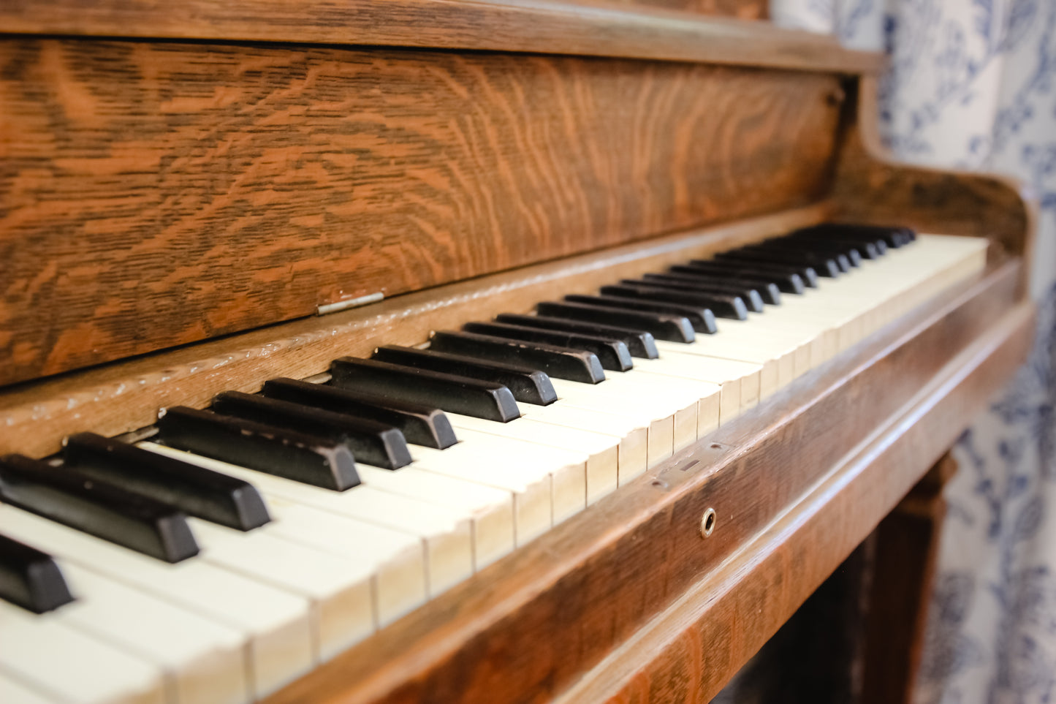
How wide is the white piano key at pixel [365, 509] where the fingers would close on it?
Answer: 27mm
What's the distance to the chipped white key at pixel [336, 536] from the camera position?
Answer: 493mm
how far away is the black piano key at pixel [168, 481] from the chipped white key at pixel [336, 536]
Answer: 73mm
